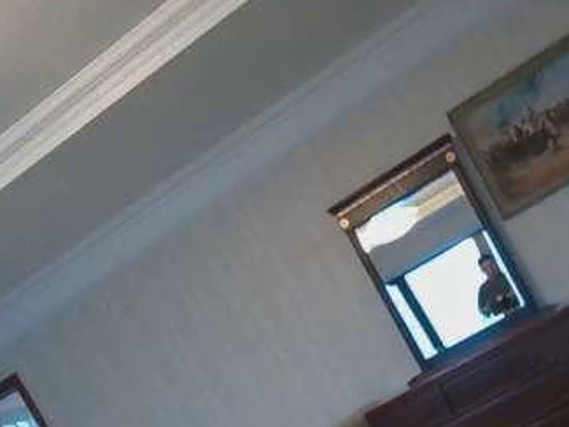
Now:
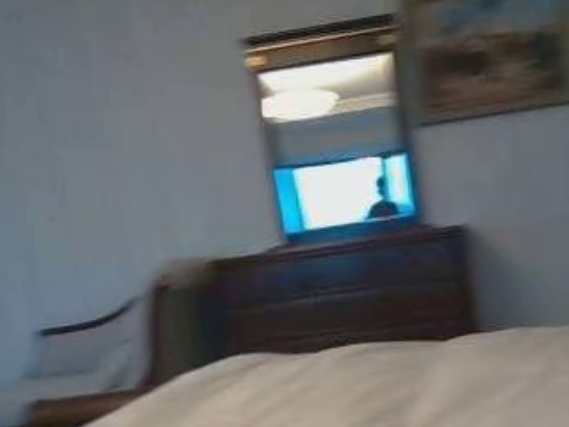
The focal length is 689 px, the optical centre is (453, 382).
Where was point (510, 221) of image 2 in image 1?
out of view
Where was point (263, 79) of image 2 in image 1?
[358, 233]
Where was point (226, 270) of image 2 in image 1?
[381, 417]
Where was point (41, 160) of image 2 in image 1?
[203, 372]
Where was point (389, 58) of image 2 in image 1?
[455, 174]
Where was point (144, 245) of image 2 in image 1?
[305, 414]
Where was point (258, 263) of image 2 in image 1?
[406, 401]
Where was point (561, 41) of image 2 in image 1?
out of view
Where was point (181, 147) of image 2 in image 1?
[308, 320]
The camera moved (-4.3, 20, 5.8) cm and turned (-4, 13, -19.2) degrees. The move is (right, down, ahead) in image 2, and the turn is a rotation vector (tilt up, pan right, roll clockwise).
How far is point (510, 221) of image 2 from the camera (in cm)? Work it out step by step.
Same point in image 1: out of view, so can't triangulate
Depth by eye: about 344.2 cm
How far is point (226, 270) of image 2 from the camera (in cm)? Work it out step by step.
Same point in image 1: (381, 417)
Lens distortion: small
Without the rotation = (381, 417) rotated by (4, -13, 19.2) degrees = (219, 316)
Parallax in y = 316 - 270 = 46 px
Pixels from centre = 316 - 382 = -66 px
Depth = (focal length * move down - pixels from centre * move ahead) / parallax = (689 * 20 - (-66) * 5.8) / 46 = (13780 - (-382.8)) / 46 = 14162.8 / 46 = 307.9 cm
